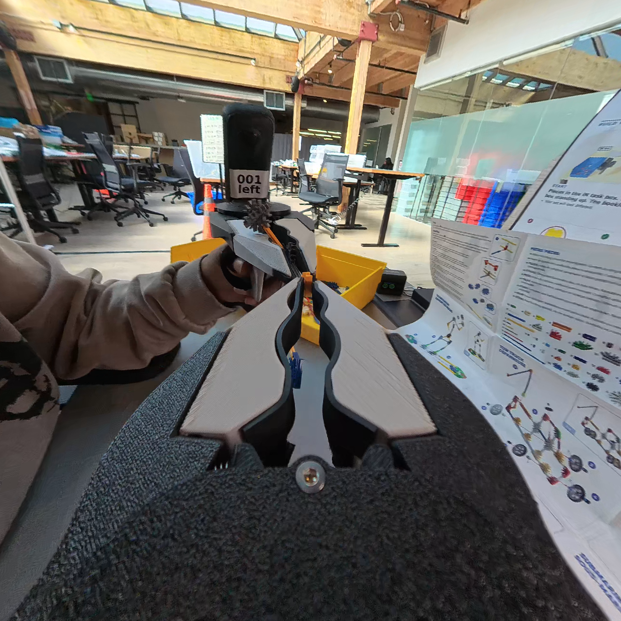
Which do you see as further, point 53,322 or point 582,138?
point 582,138

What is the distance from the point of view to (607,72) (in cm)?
273.6

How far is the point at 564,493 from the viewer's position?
0.291 m

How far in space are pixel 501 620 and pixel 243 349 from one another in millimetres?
78

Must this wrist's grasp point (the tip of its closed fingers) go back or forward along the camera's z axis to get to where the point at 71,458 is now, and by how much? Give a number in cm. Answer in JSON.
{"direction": "forward", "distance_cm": 14.2}

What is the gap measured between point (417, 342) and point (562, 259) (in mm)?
277

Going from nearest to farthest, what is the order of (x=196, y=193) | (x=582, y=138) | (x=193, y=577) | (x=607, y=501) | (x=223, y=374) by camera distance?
1. (x=193, y=577)
2. (x=223, y=374)
3. (x=607, y=501)
4. (x=582, y=138)
5. (x=196, y=193)

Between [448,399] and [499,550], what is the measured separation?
0.034 meters

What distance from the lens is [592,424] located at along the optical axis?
0.905 ft

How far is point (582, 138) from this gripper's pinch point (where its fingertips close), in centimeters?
45.7

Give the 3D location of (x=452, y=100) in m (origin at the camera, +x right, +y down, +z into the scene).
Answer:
(2.465, -3.645, 4.528)

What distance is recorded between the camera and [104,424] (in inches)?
13.16

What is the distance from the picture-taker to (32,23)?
16.100 ft

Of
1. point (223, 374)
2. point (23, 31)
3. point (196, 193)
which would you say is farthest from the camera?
point (23, 31)

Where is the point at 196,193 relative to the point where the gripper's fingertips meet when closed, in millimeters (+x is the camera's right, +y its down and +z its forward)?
(-1272, -1297, 2762)

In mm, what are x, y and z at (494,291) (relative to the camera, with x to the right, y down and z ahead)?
(258, -27, 366)

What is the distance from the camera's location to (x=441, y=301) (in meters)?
0.522

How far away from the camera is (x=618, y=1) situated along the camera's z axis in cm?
256.3

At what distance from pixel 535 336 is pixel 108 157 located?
4541 mm

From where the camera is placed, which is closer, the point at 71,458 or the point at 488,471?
the point at 488,471

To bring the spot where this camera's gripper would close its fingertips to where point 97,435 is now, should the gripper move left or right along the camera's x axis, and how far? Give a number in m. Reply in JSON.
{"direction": "left", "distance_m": 0.261}

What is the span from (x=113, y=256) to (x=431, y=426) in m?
3.350

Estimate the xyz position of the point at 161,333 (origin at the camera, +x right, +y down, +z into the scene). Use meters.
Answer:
(-0.196, 0.030, 0.341)

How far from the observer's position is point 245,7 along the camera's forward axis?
3.834 m

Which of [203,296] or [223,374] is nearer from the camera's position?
[223,374]

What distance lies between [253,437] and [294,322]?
0.165 ft

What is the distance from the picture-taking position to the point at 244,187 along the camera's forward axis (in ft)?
0.878
